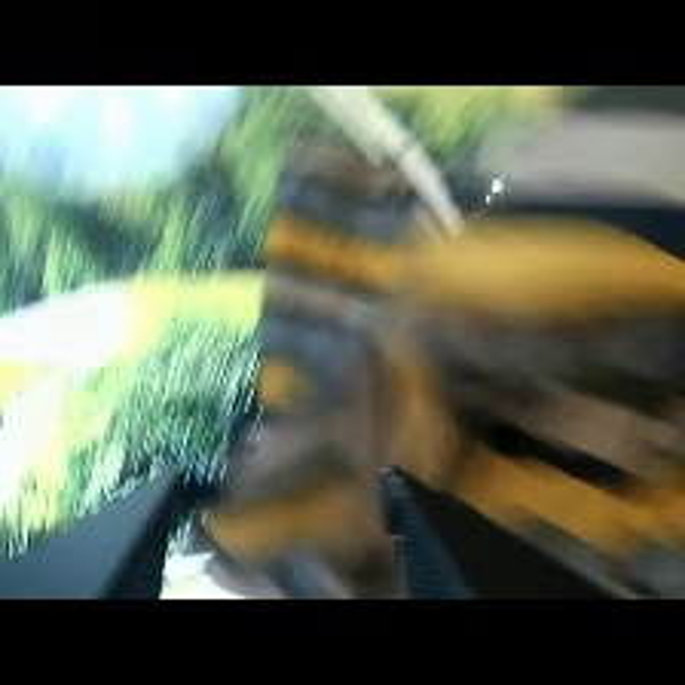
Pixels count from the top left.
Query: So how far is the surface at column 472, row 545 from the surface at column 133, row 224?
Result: 17.2 in
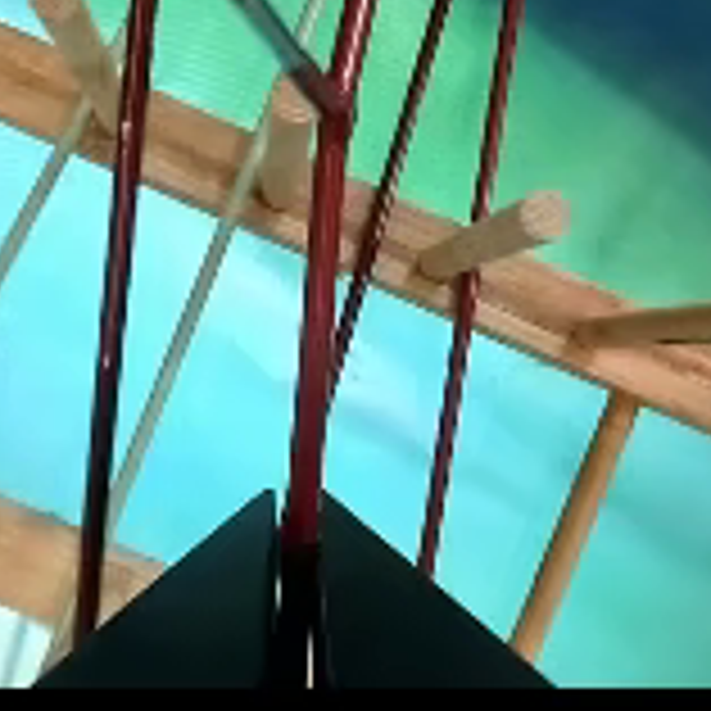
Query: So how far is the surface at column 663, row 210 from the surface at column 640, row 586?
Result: 3.8 in
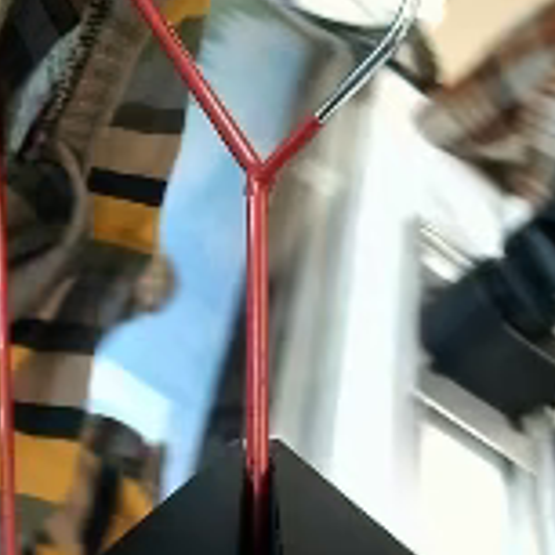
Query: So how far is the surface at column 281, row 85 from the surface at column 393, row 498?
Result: 22.3 in
